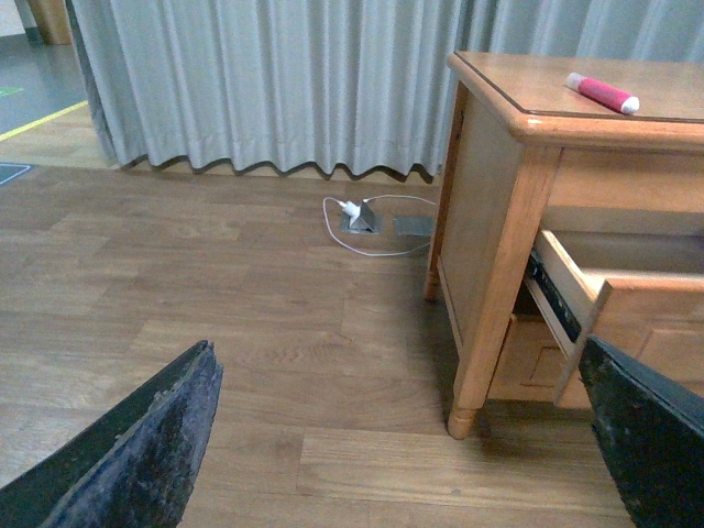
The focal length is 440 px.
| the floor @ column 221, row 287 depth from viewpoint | 1.016 m |
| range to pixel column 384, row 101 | 1.432 m |
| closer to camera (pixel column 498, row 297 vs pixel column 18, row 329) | pixel column 498, row 297 |
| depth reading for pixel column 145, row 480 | 0.073 m |
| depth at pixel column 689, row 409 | 0.073 m |
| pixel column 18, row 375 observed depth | 0.782 m |
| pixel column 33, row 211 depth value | 1.270 m |
